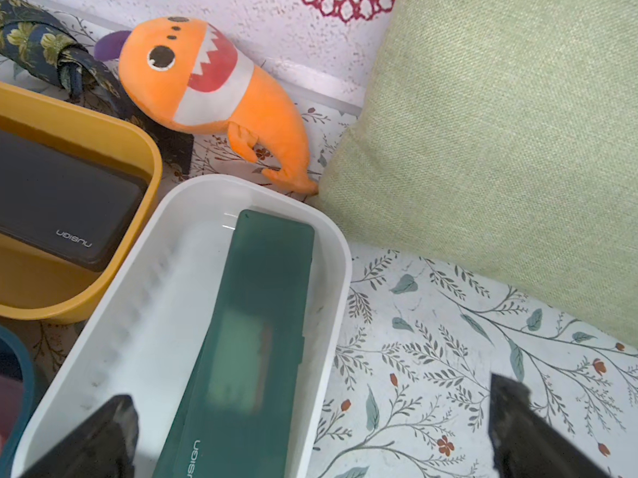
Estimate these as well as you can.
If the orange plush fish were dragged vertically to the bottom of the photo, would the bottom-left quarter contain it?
yes
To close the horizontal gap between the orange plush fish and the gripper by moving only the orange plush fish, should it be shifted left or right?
right
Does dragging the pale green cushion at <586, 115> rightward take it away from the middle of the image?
yes
